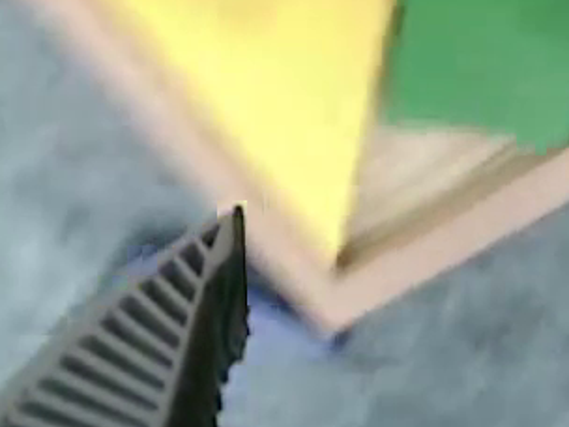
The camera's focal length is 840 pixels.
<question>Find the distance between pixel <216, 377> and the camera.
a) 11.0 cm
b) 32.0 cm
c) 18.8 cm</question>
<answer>a</answer>
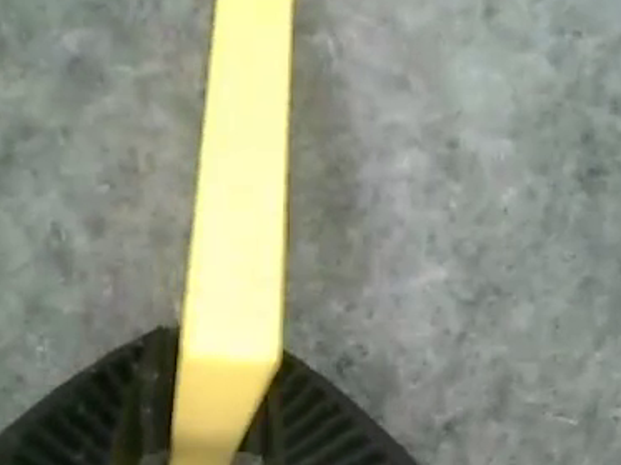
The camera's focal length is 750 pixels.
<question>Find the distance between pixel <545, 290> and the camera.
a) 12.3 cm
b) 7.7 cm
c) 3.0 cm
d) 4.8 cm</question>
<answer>a</answer>
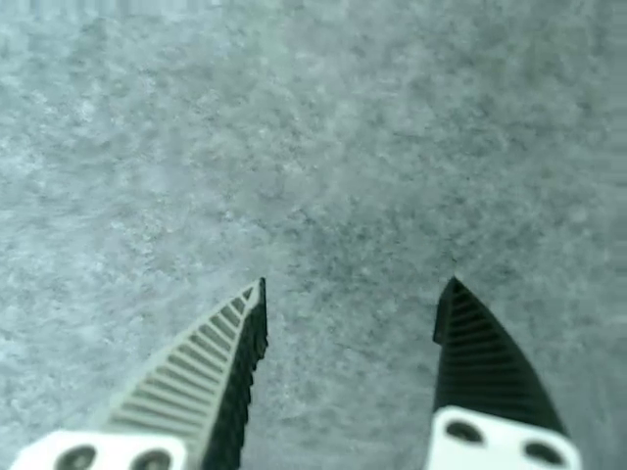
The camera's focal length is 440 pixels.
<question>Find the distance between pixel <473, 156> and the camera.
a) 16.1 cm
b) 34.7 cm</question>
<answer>a</answer>
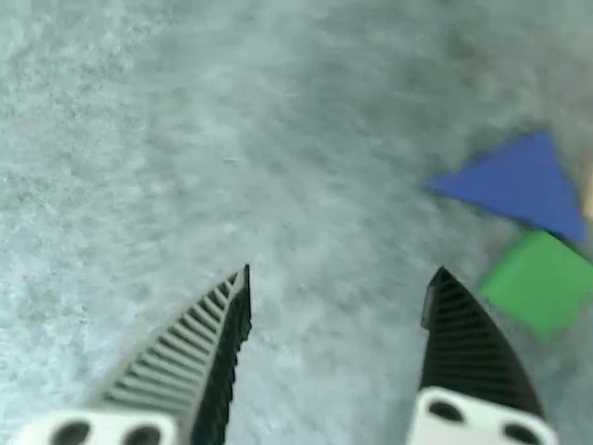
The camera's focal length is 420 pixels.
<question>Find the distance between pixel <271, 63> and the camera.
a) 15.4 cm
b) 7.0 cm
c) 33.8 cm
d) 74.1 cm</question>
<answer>a</answer>
